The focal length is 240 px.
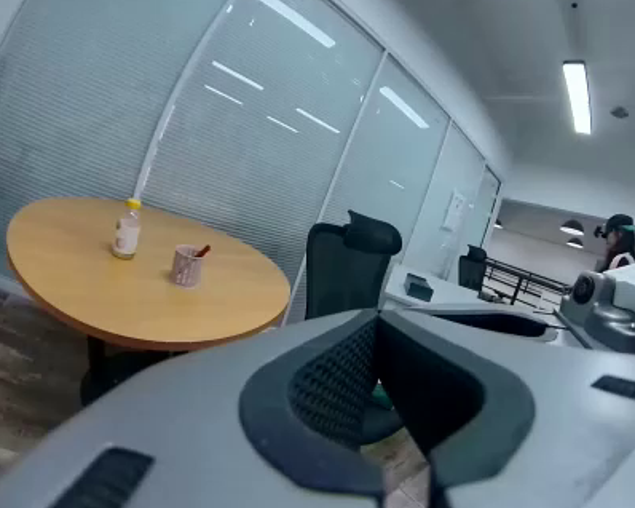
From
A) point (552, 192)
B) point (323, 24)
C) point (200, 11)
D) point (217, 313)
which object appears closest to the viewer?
point (217, 313)

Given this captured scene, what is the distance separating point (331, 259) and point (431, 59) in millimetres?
2068

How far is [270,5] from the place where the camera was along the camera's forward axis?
3.224 feet

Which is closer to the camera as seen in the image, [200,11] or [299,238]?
[200,11]

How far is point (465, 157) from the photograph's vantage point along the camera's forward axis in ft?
7.563

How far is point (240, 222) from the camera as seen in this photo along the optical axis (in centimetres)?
151.4

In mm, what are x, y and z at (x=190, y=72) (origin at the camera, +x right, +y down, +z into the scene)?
(-732, -891, 1028)

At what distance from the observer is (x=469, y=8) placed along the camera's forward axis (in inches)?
52.23

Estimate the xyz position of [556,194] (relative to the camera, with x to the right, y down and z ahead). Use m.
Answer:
(3.520, -0.710, 2.419)

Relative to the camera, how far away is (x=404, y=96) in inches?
63.94

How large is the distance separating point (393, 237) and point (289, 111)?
1.001 meters

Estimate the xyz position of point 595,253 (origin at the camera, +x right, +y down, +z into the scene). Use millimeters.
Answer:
(5312, 380, 2854)

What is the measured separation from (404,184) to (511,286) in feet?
9.842

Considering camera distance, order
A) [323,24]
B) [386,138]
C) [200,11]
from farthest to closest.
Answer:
[386,138] → [323,24] → [200,11]

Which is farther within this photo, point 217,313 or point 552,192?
point 552,192

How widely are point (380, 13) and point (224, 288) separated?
208.2 centimetres

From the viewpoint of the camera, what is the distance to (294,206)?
163.0 cm

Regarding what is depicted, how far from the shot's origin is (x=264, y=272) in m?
1.063

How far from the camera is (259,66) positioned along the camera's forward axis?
3.771 feet

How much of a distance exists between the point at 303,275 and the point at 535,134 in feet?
13.678

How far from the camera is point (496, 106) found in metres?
2.244

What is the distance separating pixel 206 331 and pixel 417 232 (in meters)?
2.190

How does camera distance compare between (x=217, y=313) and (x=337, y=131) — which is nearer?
(x=217, y=313)
